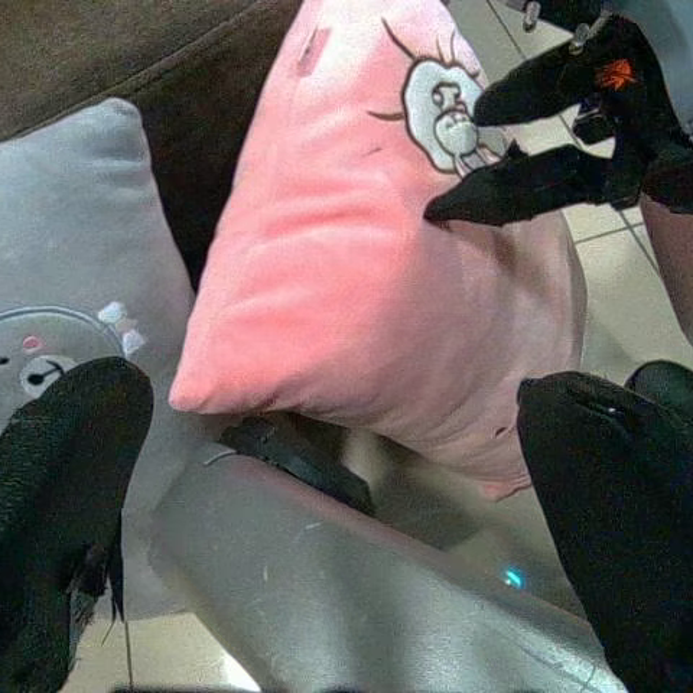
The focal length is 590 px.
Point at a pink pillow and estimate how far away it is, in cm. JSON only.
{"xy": [345, 311], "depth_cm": 29.5}
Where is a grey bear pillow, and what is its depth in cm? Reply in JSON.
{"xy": [32, 263], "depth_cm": 25.2}
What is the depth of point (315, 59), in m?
0.297
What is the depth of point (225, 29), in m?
0.307
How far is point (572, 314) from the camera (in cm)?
40.0
